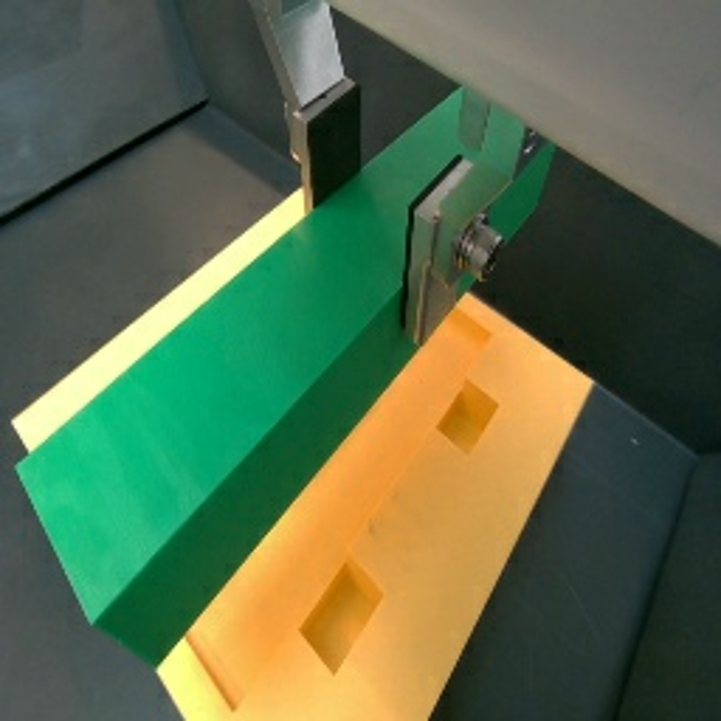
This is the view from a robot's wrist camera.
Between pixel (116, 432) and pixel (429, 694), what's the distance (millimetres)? Somewhere around 141 millimetres.
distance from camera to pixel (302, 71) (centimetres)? That's 12.3 centimetres.
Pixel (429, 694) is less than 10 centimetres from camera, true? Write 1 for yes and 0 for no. 0
